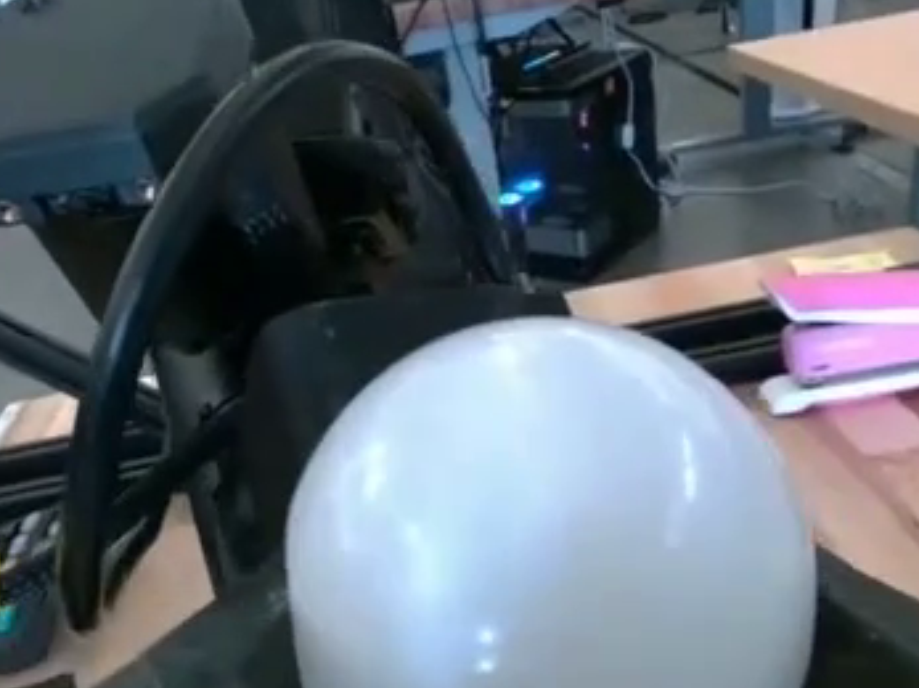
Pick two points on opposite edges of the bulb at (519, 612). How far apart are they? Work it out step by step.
Actual size: about 4.9 cm
Edge pixels: (292, 612), (811, 612)
Size in pixels = 811 - 292 = 519 px
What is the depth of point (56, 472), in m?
0.573
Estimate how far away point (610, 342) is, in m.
0.085
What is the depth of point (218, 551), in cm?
18.0
